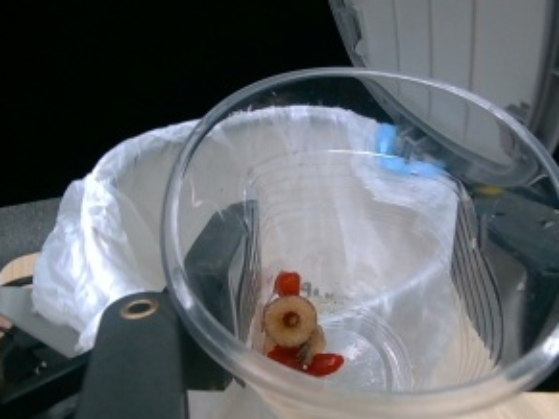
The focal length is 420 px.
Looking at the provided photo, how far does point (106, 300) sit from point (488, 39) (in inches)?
8.22

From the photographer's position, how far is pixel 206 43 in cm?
92.6

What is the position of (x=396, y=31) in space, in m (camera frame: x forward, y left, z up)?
(0.247, -0.072, 0.109)

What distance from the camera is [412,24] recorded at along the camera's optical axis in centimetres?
23.0

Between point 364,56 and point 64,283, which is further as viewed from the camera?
point 364,56

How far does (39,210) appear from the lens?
59.70 inches

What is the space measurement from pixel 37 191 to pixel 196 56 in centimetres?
54.7

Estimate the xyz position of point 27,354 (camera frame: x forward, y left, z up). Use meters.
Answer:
(0.312, 0.176, -0.102)

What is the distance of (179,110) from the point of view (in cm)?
102.0

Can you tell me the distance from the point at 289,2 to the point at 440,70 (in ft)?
2.56

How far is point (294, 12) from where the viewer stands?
3.037ft

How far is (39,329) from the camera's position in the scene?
0.926ft

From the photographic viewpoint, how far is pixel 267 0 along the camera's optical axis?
2.941ft

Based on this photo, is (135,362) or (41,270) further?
(41,270)

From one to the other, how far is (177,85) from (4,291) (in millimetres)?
776

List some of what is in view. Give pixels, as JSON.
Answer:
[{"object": "cup", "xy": [508, 291]}, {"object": "round brown slice", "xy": [291, 321]}]

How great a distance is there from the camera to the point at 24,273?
1.633 ft

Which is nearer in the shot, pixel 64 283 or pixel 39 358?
pixel 64 283
